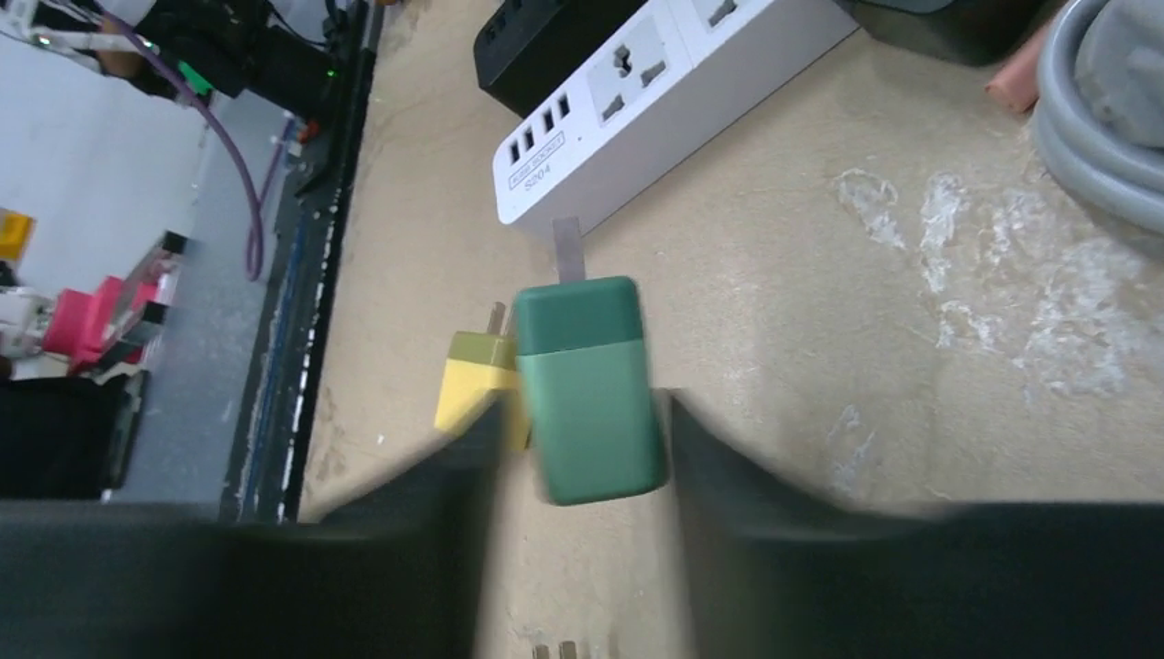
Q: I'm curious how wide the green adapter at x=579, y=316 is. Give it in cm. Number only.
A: 2
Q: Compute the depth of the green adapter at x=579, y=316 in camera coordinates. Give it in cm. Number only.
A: 11
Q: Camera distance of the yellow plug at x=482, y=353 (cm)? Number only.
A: 25
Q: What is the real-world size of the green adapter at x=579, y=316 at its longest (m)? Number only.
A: 0.04
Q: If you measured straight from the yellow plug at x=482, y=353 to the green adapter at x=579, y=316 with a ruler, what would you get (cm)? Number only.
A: 14
